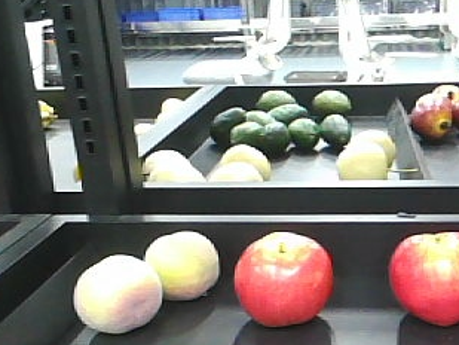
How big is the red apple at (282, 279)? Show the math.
True size ≈ 9.7 cm
Opposite edges: (235, 279), (333, 279)
Size in pixels = 333 - 235 = 98 px
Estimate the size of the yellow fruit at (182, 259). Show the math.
True size ≈ 7.5 cm
Opposite edges: (169, 233), (201, 295)
Size in pixels = √((201 - 169)² + (295 - 233)²) = 70 px
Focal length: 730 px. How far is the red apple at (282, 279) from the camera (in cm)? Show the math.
Distance from the camera = focal length · true size / size in pixels = 730 · 9.7 / 98 = 72.3 cm
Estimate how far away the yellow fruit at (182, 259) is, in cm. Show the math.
Distance from the camera = focal length · true size / size in pixels = 730 · 7.5 / 70 = 78.2 cm
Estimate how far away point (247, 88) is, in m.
1.590
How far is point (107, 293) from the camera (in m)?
0.703
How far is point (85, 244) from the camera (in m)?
0.862
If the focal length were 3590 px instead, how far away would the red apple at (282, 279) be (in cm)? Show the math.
Distance from the camera = focal length · true size / size in pixels = 3590 · 9.7 / 98 = 355.3 cm
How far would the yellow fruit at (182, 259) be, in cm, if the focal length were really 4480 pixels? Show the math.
Distance from the camera = focal length · true size / size in pixels = 4480 · 7.5 / 70 = 480.0 cm
